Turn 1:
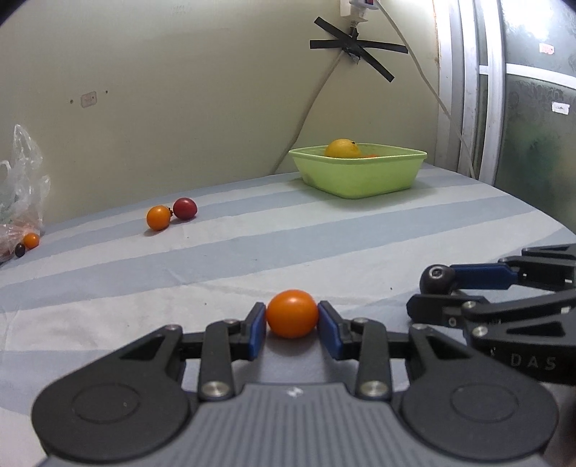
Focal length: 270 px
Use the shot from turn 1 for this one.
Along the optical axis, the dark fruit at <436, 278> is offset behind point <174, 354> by 82 mm.
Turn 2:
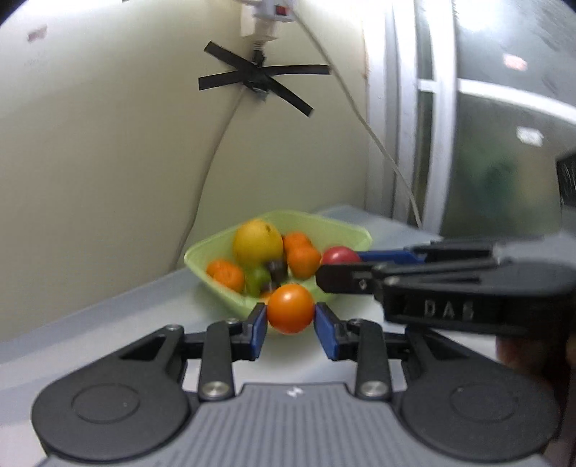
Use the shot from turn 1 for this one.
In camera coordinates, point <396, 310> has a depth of 169 mm.
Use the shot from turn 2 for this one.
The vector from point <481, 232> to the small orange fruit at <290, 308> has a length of 431 mm.
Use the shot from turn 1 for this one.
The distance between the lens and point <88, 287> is 201 mm.
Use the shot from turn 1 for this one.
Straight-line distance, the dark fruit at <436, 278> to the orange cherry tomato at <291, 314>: 98 mm.
